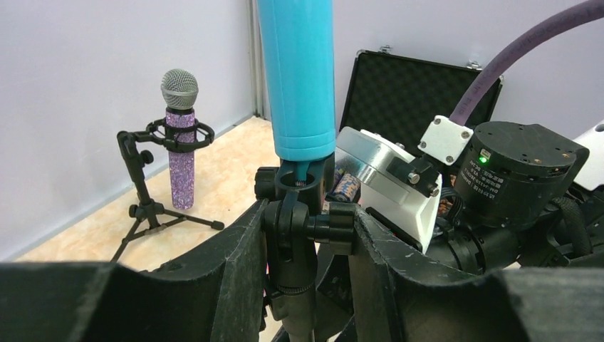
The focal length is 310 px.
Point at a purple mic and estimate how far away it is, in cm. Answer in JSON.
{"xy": [179, 82], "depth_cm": 42.5}
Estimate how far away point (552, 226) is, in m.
0.22
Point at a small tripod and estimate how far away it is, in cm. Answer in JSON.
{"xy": [143, 211], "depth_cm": 48.4}
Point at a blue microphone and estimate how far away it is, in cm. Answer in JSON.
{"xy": [296, 21], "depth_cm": 10.8}
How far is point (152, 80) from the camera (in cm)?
62.2
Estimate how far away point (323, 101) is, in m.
0.13
